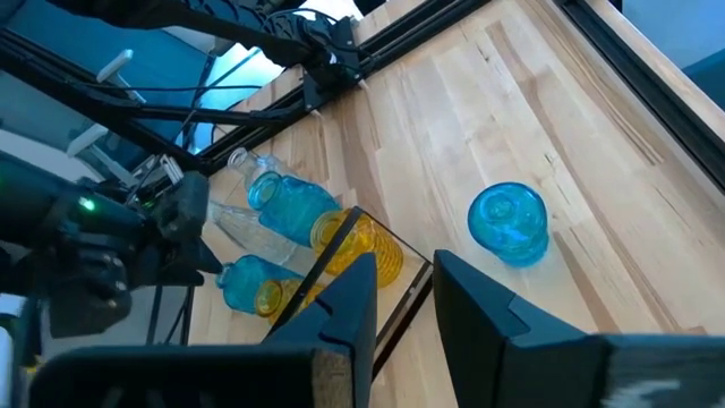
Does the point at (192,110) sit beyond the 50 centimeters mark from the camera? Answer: Yes
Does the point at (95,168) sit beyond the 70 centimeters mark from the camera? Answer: Yes
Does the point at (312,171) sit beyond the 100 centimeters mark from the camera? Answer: No
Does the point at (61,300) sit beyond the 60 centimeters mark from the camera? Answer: No
